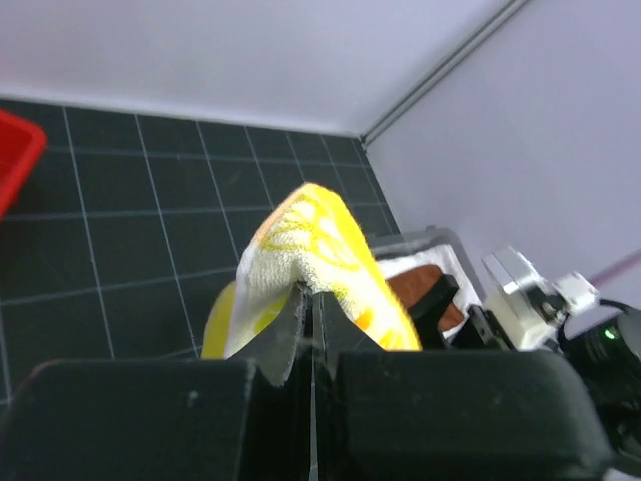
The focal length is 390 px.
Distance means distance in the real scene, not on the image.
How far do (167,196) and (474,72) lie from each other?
70.1 centimetres

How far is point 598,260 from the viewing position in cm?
73.8

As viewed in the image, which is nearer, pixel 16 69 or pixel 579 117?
pixel 16 69

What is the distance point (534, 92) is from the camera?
783mm

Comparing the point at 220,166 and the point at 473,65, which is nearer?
the point at 220,166

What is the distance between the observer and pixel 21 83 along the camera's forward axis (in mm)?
551

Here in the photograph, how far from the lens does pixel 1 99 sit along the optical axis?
0.543 meters

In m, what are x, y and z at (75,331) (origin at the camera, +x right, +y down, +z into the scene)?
(-0.301, 0.108, 0.476)

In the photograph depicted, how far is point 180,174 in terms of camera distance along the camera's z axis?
2.166 feet

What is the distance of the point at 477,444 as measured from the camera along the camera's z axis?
2.9 centimetres

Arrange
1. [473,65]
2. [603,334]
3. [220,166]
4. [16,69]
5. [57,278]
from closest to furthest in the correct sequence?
[603,334] → [57,278] → [16,69] → [220,166] → [473,65]

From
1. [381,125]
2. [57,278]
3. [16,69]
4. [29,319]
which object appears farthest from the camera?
[381,125]

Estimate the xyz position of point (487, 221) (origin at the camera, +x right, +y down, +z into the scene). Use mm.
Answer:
(375, -47, 887)

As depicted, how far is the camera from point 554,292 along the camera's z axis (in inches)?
10.36

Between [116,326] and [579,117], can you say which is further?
[579,117]

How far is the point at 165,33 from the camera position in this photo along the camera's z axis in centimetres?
56.5

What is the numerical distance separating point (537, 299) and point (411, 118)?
81.7 cm

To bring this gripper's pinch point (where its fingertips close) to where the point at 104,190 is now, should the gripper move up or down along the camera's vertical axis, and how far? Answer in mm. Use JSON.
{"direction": "up", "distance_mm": 94}

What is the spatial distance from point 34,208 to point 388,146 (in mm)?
812

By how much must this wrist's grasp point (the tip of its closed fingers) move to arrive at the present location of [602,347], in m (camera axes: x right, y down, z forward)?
(0.205, 0.057, 0.130)

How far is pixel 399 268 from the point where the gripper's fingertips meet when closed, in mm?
715

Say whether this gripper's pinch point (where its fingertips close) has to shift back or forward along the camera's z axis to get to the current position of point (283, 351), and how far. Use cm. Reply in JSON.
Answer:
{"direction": "back", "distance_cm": 6.8}

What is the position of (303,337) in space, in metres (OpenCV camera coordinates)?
(-0.004, 0.022, 0.090)

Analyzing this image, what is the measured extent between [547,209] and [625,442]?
0.578 metres

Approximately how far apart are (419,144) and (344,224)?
2.941 feet

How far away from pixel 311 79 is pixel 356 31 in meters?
0.126

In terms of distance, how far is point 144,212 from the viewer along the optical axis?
0.594 metres
